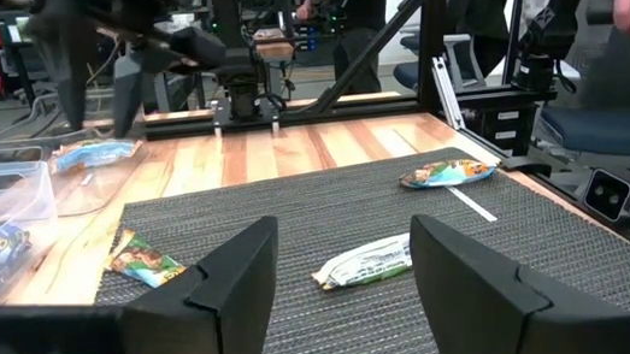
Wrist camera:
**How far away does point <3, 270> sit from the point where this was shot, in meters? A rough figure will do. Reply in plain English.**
Point <3, 270> sits 0.35 meters from the camera.

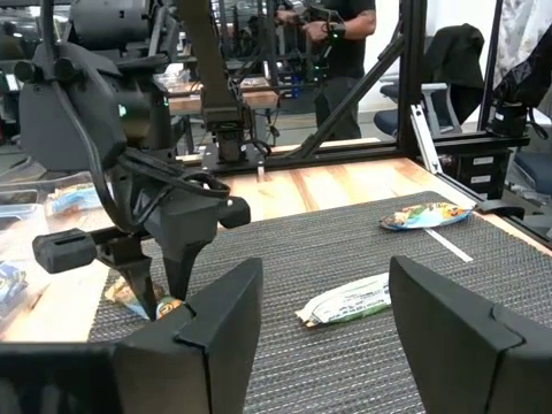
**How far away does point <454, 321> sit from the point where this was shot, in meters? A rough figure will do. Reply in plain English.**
Point <454, 321> sits 0.07 meters from the camera.

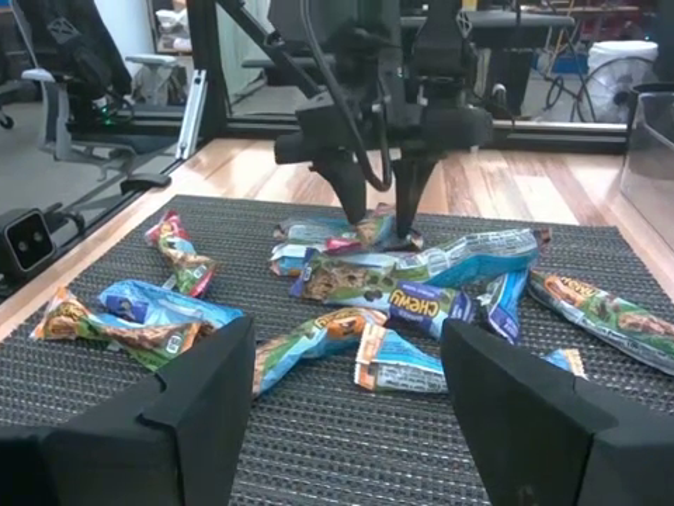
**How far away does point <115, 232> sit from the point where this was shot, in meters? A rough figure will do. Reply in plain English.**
Point <115, 232> sits 0.46 meters from the camera.

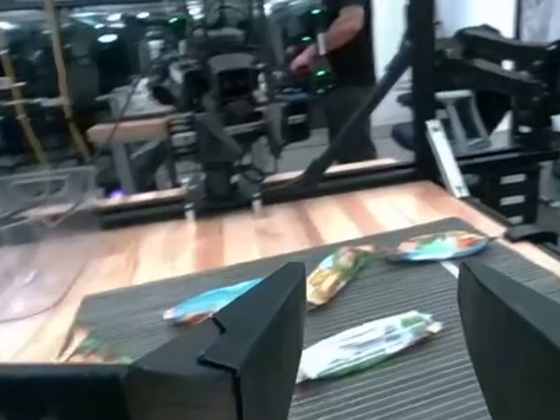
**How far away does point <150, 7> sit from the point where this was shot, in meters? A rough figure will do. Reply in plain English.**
Point <150, 7> sits 3.98 meters from the camera.

